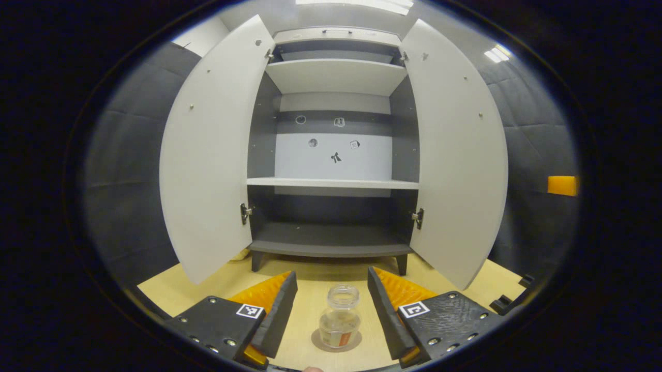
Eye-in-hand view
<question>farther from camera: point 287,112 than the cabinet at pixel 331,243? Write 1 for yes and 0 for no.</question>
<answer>1</answer>
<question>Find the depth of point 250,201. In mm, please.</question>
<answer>Maybe 440 mm.</answer>
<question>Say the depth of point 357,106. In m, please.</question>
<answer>0.650 m from the camera.</answer>
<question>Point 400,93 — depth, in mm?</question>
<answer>514 mm or so.</answer>
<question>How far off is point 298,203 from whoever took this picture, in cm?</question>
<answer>It's roughly 64.2 cm from the lens.</answer>
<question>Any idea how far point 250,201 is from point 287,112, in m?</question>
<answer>It comes to 0.485 m.</answer>
